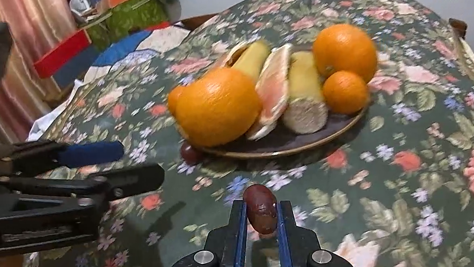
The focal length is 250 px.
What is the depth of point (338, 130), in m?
0.184
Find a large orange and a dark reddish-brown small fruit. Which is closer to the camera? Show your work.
Large orange: pixel (341, 47), depth ≈ 19.3 cm
Dark reddish-brown small fruit: pixel (260, 201), depth ≈ 11.9 cm
Depths: 11.9 < 19.3
Closer: dark reddish-brown small fruit
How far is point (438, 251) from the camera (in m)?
0.126
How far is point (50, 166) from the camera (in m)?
0.140
